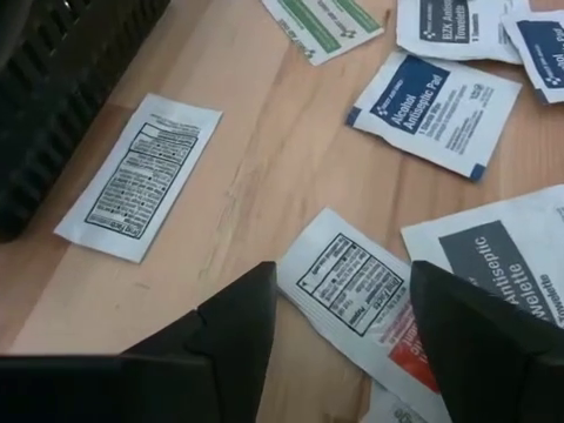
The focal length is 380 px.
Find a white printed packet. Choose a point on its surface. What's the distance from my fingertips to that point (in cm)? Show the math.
Where the fingertips would meet: pixel (346, 282), depth ≈ 11.0 cm
White printed packet: pixel (451, 29), depth ≈ 15.6 cm
Forward = object depth - fingertip depth = 15.6 - 11.0 = 4.6 cm
Right of the fingertips ≈ 4.8 cm
Down from the fingertips ≈ -9.6 cm
Straight-line distance = √(forward² + right² + down²) = √(4.6² + 4.8² + (-9.6)²) = 11.7 cm
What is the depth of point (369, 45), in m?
0.16
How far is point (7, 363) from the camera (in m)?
0.04
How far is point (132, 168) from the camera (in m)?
0.13
